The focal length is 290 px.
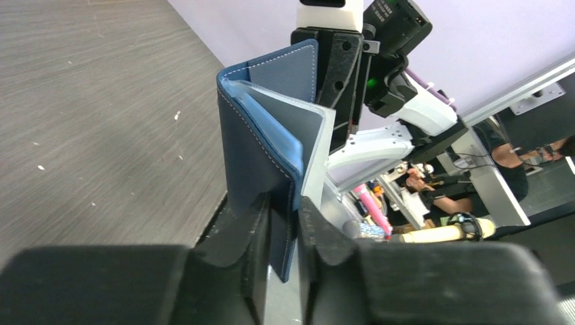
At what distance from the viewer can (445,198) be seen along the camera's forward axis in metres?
1.385

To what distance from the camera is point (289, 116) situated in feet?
0.484

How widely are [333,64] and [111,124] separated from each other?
1.053ft

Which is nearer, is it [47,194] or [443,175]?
[47,194]

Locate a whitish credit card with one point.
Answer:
(317, 145)

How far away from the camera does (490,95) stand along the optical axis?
2.284 feet

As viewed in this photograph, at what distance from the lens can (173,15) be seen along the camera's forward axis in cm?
67.4

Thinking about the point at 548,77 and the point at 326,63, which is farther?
the point at 548,77

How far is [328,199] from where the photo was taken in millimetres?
814

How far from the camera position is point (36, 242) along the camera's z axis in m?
0.270

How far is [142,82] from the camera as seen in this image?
482 millimetres

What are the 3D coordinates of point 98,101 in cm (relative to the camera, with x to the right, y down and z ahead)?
(-25.9, -8.5, 39.8)

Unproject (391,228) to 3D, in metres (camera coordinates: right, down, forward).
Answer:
(0.354, 0.221, 0.992)

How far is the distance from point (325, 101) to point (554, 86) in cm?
81.2

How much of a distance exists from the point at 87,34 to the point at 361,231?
70.2cm

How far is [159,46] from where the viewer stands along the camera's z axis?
56.9cm

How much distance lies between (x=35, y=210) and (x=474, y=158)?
3.427 feet

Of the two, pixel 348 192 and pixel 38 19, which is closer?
pixel 38 19
